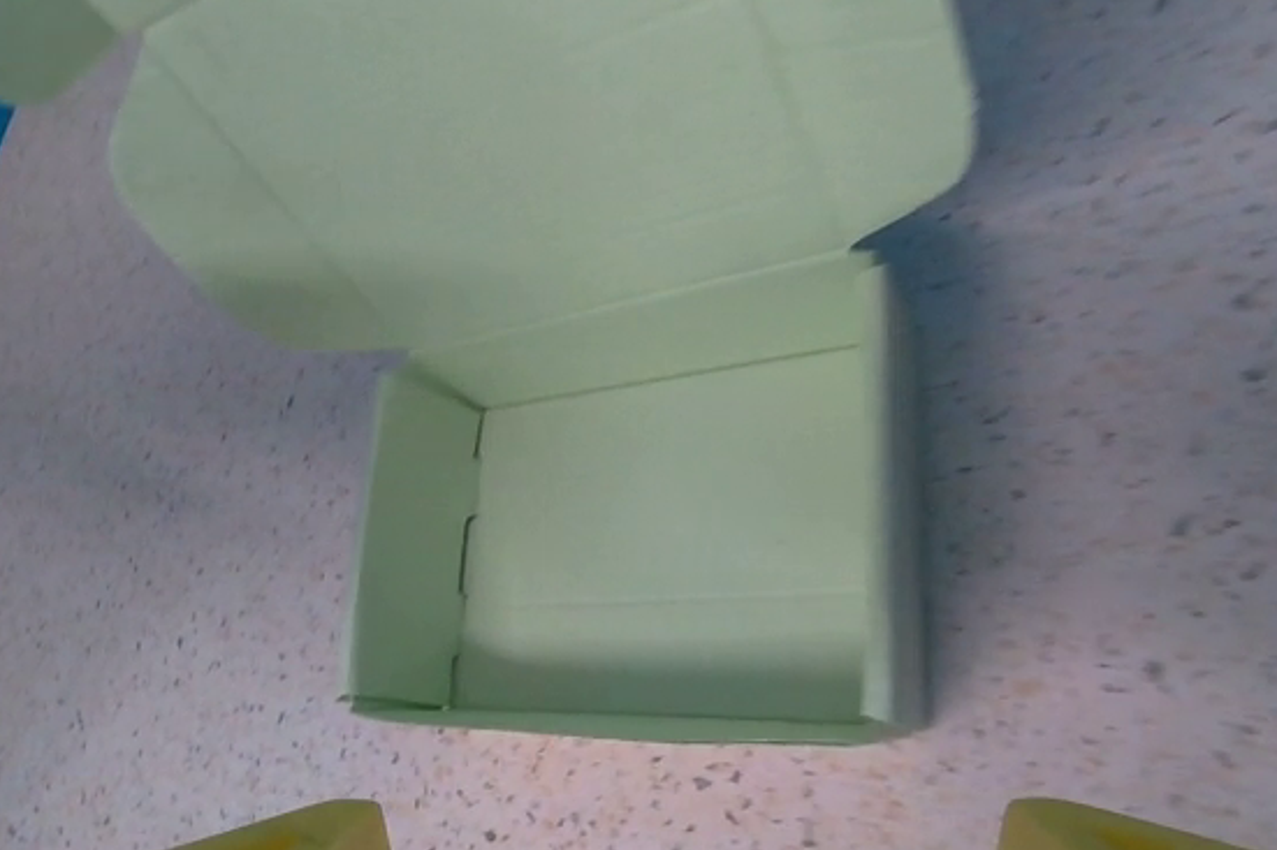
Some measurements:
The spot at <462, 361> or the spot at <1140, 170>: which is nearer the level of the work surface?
The spot at <1140, 170>.
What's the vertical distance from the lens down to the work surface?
8.6 inches.
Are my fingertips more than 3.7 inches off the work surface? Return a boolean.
True.
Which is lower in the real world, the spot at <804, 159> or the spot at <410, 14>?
The spot at <804, 159>.
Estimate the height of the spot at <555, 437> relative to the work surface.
0.0 inches.
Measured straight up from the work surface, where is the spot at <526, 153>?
3.3 inches.
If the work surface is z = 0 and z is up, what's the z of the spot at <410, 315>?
2.0 inches.
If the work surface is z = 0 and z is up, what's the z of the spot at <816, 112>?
2.9 inches.
